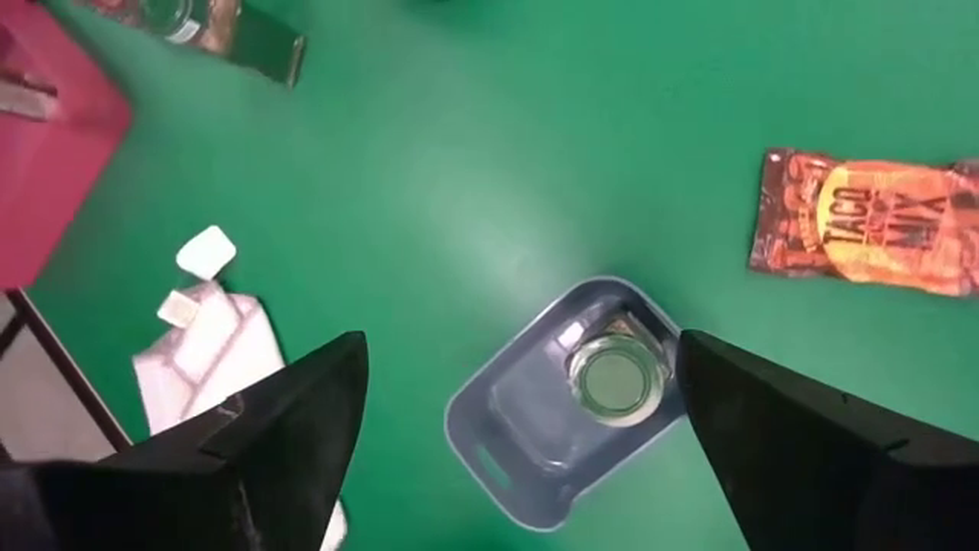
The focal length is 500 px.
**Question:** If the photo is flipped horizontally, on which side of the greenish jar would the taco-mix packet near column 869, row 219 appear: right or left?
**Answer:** Left

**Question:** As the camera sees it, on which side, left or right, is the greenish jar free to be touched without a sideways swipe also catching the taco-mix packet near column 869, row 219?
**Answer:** Left

